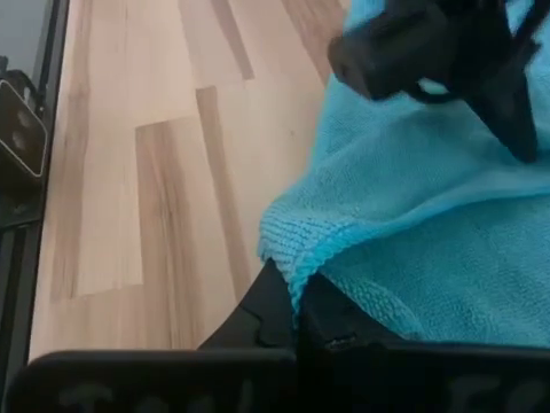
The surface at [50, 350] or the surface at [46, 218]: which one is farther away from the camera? The surface at [46, 218]
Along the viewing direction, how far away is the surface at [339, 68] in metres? 0.168 m
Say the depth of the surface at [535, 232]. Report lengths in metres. 0.189 m
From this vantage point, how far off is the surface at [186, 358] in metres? 0.034 m
